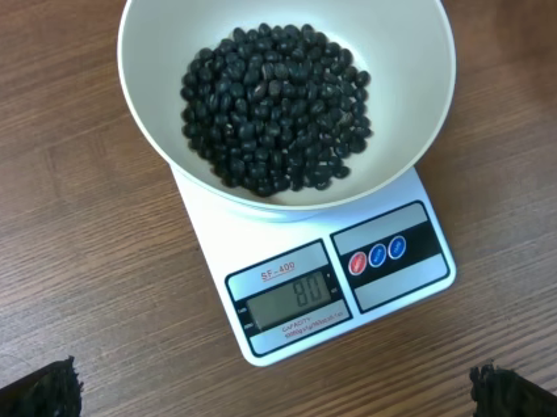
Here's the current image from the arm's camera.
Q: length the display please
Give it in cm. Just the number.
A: 5.2
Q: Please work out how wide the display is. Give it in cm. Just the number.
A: 2.0
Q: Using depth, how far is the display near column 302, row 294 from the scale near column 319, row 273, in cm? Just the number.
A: 1.7
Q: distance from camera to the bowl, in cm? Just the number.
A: 25.1
